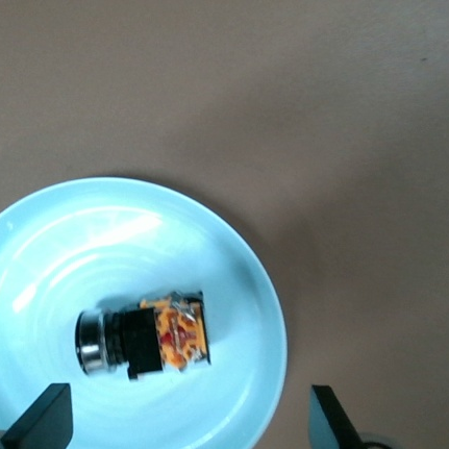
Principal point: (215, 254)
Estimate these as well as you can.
Suppose the fingertips of the gripper sit at the origin. Along the camera axes, x right, y up, z forward, where is the orange switch, in centimeters?
(-2.2, 2.1, 3.9)
